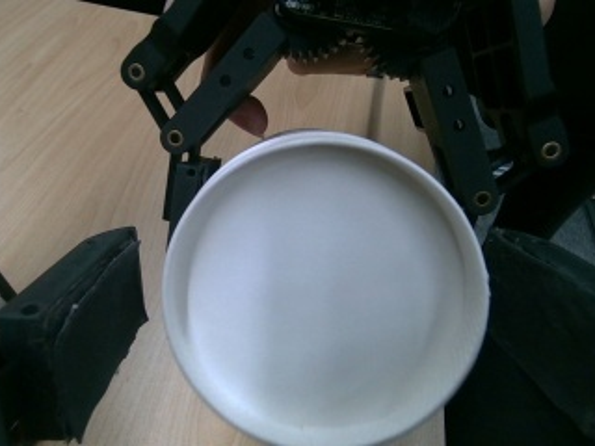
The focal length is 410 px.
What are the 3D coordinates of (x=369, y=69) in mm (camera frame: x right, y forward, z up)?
(20, 117, 44)

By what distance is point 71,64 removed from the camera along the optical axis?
39.9 centimetres

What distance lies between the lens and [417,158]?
0.38 metres

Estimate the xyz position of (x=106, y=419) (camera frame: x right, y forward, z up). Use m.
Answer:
(-0.107, 0.217, -0.110)

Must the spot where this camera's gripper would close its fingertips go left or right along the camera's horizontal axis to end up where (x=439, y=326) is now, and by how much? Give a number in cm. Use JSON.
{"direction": "right", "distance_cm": 2.6}

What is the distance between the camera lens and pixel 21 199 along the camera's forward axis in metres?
0.29

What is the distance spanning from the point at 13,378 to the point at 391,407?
6.7cm

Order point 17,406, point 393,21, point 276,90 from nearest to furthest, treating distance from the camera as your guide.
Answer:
point 17,406 < point 393,21 < point 276,90

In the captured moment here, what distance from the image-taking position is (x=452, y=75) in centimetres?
10.9

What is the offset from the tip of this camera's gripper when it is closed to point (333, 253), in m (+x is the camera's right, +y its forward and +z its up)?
(0.006, -0.037, 0.002)

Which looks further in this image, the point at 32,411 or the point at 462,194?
the point at 462,194

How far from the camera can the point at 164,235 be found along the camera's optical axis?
0.962 feet

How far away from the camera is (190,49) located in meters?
0.12

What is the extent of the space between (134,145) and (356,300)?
1.037 ft

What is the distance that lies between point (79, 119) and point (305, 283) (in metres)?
0.36

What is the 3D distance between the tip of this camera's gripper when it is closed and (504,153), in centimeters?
6.5

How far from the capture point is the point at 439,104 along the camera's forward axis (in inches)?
4.40

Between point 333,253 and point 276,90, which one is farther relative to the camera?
point 276,90

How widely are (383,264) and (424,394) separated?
0.03 metres

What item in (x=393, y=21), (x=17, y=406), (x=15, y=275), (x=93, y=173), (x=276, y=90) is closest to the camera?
(x=17, y=406)

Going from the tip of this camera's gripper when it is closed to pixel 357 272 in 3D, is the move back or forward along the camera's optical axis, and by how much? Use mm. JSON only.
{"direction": "back", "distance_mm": 36}

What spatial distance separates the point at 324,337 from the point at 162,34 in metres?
0.09

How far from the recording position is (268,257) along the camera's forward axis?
7.6 cm

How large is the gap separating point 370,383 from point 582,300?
39mm

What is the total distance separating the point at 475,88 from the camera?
119 millimetres

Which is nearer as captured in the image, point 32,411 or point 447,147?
point 32,411

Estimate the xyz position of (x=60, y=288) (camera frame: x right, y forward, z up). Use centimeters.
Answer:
(-4.0, 6.4, -1.1)
